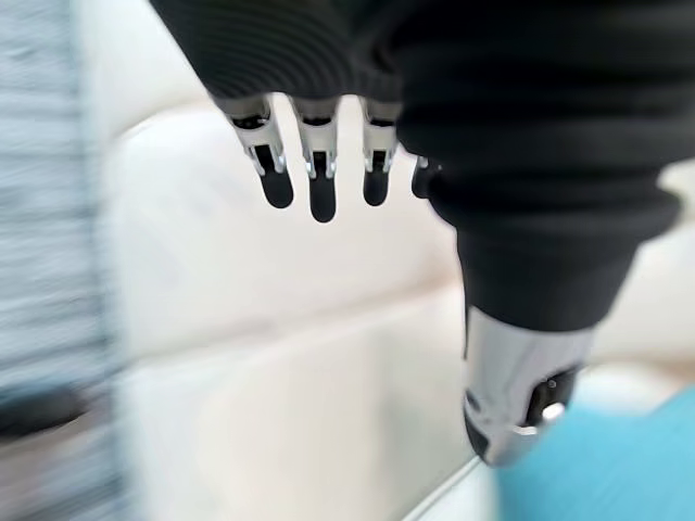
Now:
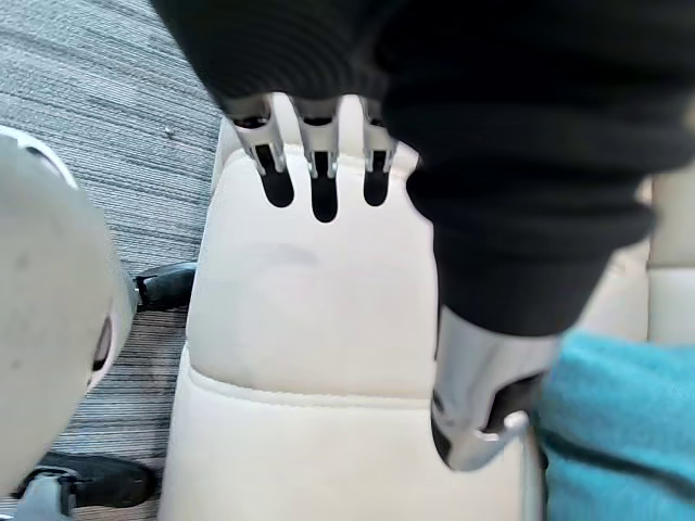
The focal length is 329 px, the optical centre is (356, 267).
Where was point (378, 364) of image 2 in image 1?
hidden
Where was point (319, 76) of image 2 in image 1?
on the gripper
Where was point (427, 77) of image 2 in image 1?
on the gripper
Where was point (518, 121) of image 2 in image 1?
on the gripper
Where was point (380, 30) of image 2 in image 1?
on the gripper
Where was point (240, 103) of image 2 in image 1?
on the gripper
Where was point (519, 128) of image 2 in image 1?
on the gripper
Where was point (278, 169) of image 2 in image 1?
on the gripper
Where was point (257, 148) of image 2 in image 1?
on the gripper
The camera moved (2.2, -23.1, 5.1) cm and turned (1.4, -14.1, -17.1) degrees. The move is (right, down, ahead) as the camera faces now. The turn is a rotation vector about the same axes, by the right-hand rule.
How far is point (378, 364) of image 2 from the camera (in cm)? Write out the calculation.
In image 1: hidden, so can't triangulate
Depth ≈ 24.2 cm
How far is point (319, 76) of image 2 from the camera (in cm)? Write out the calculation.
In image 1: it moves with the camera, so can't triangulate
Depth ≈ 7.1 cm
